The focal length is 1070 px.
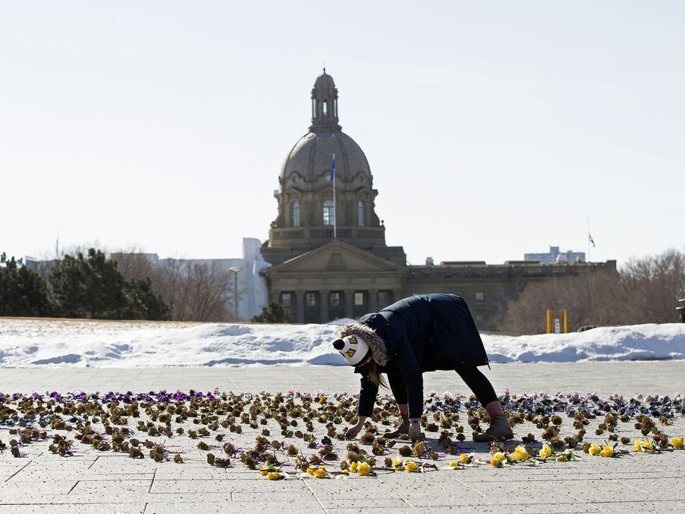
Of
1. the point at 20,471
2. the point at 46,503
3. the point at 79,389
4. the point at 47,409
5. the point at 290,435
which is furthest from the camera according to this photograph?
the point at 79,389

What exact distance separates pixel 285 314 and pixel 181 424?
51.8 metres

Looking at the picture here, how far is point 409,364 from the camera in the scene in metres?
9.49

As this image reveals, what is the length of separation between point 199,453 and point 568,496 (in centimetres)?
349

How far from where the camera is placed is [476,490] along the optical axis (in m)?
7.23

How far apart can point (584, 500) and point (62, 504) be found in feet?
10.8

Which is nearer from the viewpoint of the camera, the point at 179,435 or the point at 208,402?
the point at 179,435

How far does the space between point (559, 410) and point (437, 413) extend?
2.02 m

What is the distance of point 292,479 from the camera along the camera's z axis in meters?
7.70

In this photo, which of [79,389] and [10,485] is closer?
[10,485]

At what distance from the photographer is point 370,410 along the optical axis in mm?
10147

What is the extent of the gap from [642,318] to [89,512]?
2828 inches

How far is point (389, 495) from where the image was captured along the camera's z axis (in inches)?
276

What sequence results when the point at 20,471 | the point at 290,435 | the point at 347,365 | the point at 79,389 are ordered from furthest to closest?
1. the point at 347,365
2. the point at 79,389
3. the point at 290,435
4. the point at 20,471

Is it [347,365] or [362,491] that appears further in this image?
[347,365]

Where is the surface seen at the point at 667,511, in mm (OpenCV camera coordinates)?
(1965, 1538, 6442)

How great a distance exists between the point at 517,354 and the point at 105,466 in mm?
18760

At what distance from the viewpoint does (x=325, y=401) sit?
13.8 m

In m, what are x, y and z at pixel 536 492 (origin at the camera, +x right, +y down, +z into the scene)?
(1.29, 1.57, 7.12)

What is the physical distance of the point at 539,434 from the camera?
10547 mm

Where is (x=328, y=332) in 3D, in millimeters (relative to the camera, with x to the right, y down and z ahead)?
(-351, 1973, 27752)

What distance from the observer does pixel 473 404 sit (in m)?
13.4

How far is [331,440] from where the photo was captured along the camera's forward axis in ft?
32.2
